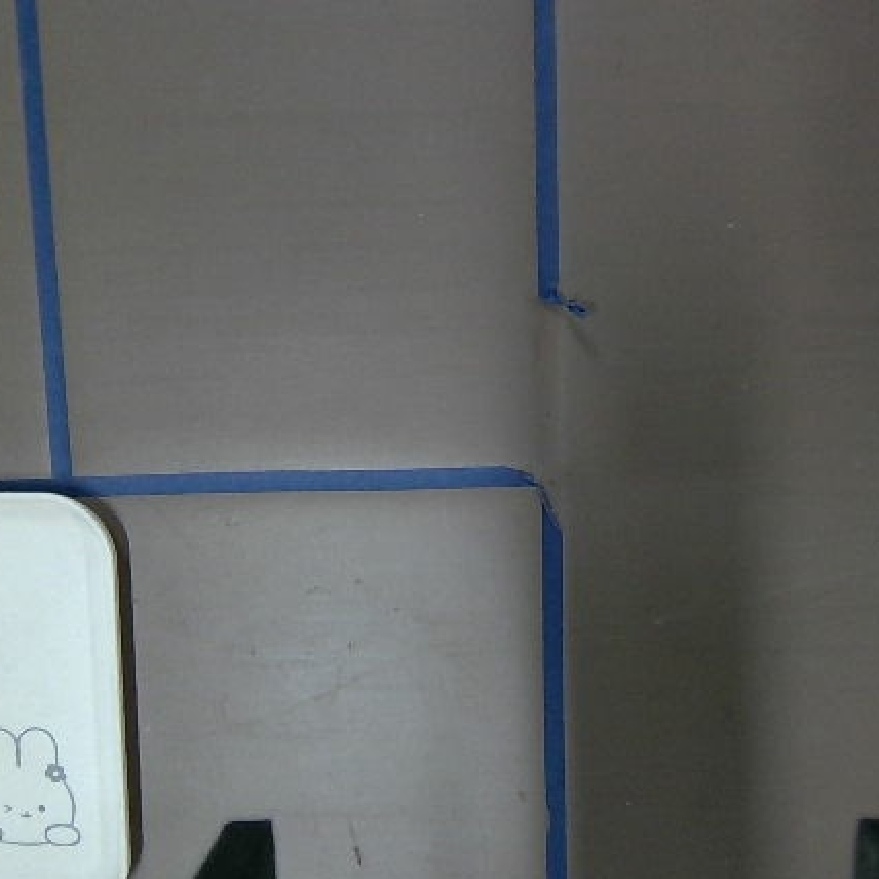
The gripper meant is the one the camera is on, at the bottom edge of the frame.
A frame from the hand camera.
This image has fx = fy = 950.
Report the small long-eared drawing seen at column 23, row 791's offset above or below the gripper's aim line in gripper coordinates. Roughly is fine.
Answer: Down by 13 cm.
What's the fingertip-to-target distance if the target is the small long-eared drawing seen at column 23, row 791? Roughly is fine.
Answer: 42 cm.
